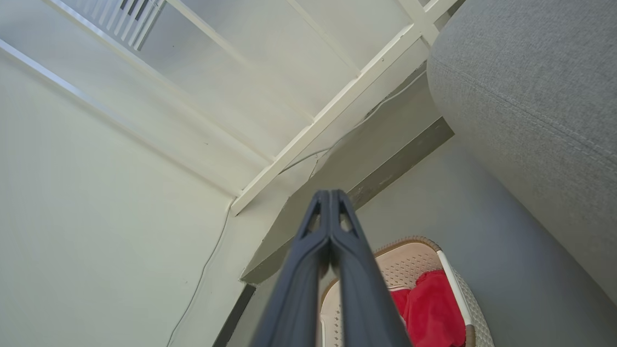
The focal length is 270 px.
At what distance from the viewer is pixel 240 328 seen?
95.6 centimetres

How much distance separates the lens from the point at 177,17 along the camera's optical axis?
2.824 ft

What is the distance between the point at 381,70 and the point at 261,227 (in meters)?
0.698

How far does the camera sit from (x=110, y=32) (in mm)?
836

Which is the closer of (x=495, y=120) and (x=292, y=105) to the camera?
(x=495, y=120)

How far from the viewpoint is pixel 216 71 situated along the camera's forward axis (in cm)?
95.7

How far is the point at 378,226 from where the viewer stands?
2.322 feet

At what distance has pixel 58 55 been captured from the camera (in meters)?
0.776

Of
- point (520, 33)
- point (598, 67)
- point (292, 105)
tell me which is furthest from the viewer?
point (292, 105)

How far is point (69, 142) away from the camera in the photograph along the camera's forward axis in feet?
2.571

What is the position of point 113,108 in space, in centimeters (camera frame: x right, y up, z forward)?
(-59.2, 19.7, 83.3)

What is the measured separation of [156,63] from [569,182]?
1100 mm

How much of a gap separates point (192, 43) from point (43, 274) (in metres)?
0.801

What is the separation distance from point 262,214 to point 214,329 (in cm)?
43.4

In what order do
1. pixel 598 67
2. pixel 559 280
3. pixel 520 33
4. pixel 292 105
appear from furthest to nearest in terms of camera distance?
pixel 292 105
pixel 559 280
pixel 520 33
pixel 598 67

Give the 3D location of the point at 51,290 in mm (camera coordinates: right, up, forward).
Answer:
(-704, -321, 732)

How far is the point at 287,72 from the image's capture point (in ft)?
3.163

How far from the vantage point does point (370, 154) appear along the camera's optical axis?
811 millimetres

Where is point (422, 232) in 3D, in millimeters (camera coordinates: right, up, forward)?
(256, -132, 591)

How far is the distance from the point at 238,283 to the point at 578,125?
103.8cm

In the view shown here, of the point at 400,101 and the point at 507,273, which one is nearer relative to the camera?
the point at 507,273

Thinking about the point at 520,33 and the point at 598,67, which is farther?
the point at 520,33

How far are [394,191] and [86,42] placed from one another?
1.003m
